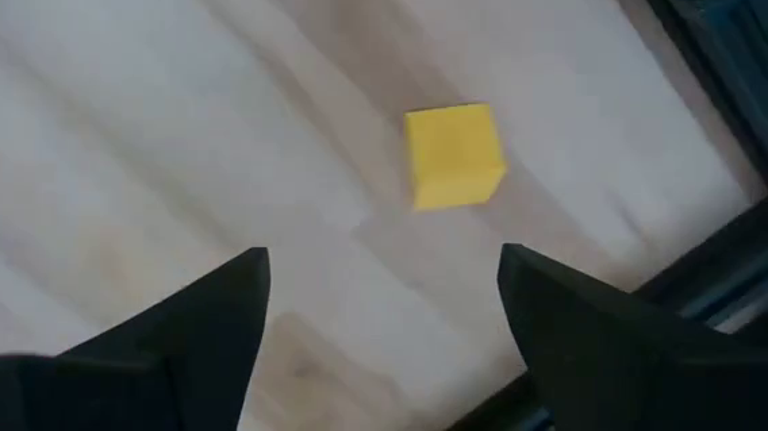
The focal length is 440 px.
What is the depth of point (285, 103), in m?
0.169
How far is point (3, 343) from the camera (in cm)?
19.7
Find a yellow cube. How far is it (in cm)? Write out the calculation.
Position in the image: (453, 153)
Edges: (450, 106), (462, 204)
Apparent size = √((462 - 450)² + (204 - 106)²) = 99 px
Real size ≈ 4.0 cm
Depth = focal length × real size / apparent size = 440 × 4.0 / 99 = 17.8 cm
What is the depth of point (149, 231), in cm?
18.3
